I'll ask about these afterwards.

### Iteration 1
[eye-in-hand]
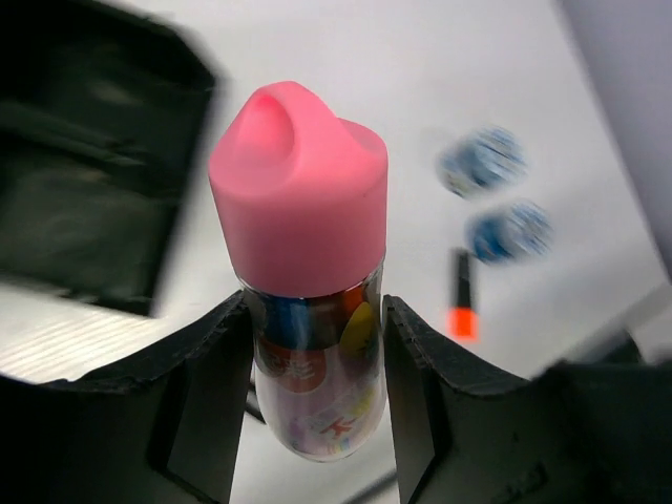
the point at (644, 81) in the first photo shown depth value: 612 mm.

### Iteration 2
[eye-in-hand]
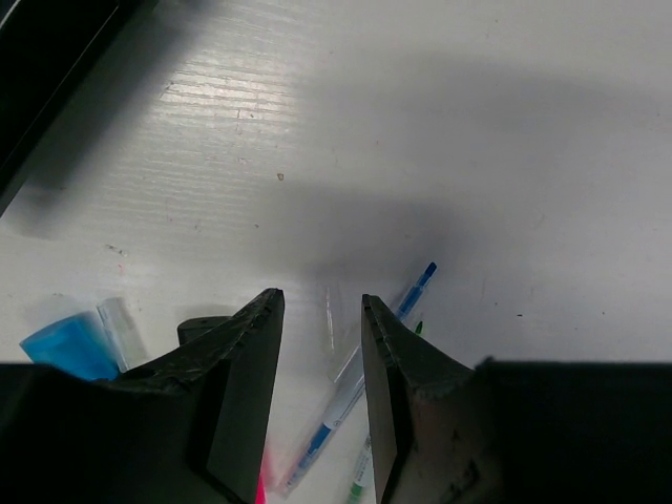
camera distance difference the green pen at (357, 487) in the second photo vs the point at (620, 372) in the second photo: 182 mm.

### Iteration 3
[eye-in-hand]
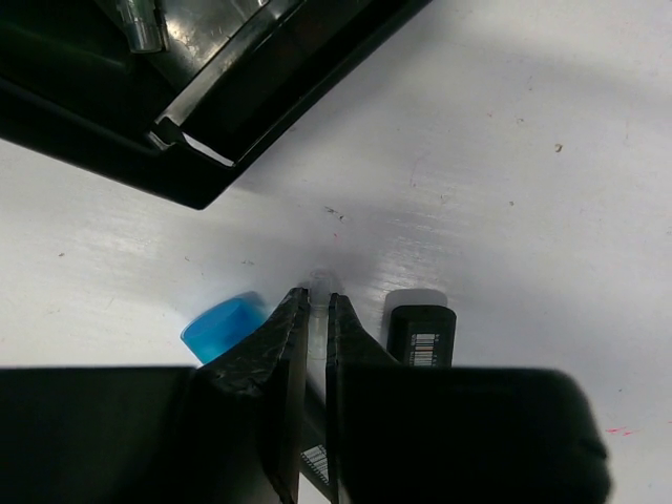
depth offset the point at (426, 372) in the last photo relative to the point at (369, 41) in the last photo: -58 mm.
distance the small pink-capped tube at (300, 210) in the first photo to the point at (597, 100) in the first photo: 778 mm.
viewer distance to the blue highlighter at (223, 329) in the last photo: 138 mm.
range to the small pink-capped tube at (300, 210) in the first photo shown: 80 mm.
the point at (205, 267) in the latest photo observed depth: 145 mm.
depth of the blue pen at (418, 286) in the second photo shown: 179 mm.
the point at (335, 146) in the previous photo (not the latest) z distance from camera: 161 mm.
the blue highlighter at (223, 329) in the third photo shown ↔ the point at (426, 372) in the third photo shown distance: 114 mm.
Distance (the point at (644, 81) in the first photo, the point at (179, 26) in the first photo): 654 mm.
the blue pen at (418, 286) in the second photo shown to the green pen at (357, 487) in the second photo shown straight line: 118 mm.
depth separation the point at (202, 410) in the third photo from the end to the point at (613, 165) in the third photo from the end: 552 mm.
